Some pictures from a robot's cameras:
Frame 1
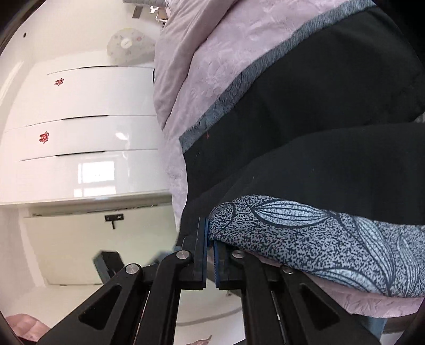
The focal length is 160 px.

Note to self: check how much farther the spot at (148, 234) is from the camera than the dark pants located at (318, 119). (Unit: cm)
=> 146.8 cm.
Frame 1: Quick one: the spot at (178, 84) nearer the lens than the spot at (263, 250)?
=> No.
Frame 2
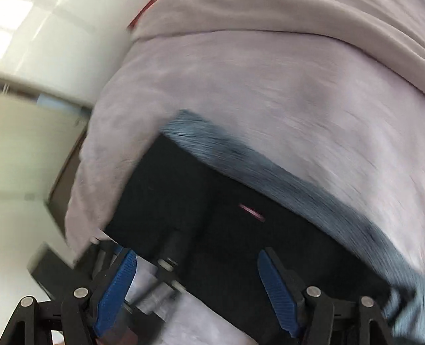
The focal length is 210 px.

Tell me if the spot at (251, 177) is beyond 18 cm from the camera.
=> Yes.
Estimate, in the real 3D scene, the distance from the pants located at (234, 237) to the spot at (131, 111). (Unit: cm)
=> 27.3 cm.
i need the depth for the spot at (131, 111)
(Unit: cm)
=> 33.3 cm.
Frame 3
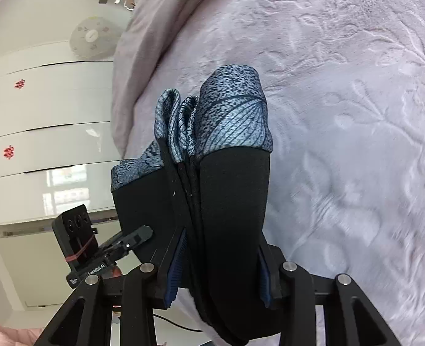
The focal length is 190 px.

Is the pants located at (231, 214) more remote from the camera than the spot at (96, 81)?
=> No.
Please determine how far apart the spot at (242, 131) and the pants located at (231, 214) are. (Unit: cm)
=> 4.0 cm.
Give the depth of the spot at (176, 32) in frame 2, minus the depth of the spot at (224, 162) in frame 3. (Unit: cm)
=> 22.1 cm.
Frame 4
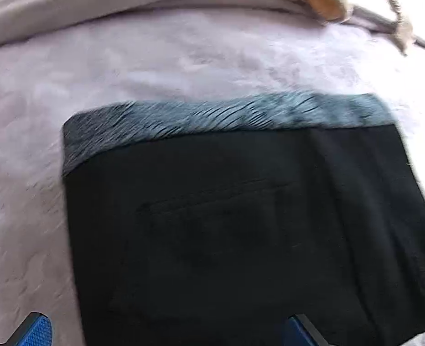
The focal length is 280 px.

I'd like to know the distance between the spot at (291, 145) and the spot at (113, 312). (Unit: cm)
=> 15.2 cm.
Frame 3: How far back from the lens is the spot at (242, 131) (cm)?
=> 8.9 cm.
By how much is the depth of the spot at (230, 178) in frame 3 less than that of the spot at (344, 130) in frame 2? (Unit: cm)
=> 11.4 cm.
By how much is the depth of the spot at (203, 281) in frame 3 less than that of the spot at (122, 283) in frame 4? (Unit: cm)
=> 2.7 cm.
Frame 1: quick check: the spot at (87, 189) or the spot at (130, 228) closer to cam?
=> The spot at (87, 189).
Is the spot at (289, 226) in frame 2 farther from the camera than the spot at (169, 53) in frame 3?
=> No.
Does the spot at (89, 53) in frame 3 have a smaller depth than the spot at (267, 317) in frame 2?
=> No.
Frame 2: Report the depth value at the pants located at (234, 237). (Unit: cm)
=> 22.8 cm.
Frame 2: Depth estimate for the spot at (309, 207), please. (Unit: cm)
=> 21.4 cm.
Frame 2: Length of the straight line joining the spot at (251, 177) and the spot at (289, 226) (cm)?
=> 7.3 cm.
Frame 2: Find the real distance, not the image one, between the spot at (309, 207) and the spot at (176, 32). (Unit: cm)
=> 35.9 cm.
